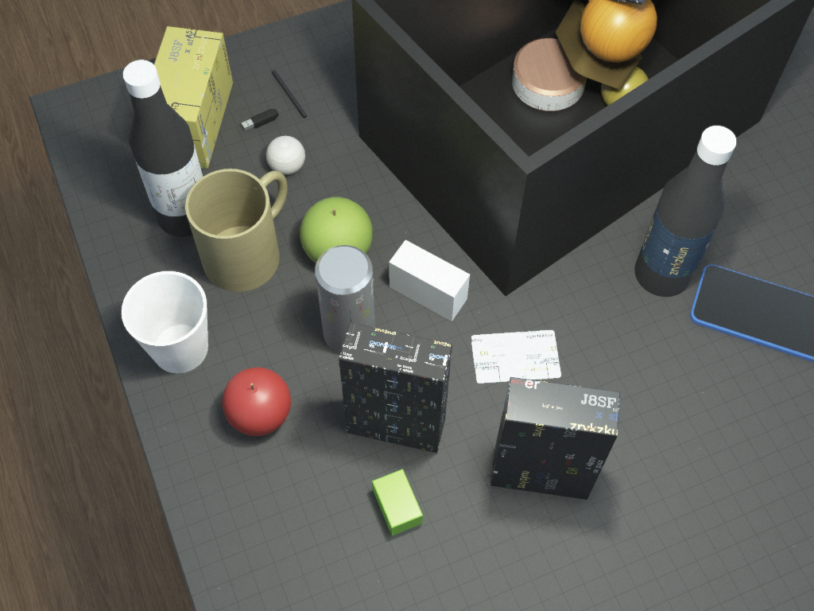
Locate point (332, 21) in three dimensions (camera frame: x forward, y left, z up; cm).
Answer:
(132.2, 9.0, 34.3)

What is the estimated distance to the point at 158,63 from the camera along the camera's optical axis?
3.872ft

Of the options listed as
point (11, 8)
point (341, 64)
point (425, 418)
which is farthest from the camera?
point (11, 8)

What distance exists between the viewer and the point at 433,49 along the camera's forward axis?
118.0cm

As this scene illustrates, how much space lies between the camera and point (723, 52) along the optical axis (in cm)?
103.0

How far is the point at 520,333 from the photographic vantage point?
112.2cm

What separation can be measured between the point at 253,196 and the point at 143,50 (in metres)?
1.183

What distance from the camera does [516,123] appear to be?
49.08 inches

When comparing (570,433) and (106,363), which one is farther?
(106,363)

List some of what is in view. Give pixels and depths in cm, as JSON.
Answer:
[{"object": "box", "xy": [394, 386], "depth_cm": 94.3}, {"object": "can", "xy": [546, 76], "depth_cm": 123.5}]

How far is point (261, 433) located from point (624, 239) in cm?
44.3

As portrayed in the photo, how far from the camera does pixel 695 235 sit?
1.037 m

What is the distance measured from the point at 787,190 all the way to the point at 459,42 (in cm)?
39.8

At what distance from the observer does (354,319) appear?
1.040 meters

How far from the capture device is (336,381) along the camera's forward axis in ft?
3.595

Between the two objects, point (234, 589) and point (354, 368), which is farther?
point (234, 589)

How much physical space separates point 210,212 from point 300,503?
317 millimetres

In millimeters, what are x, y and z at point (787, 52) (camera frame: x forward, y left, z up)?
(1143, -398, 264)
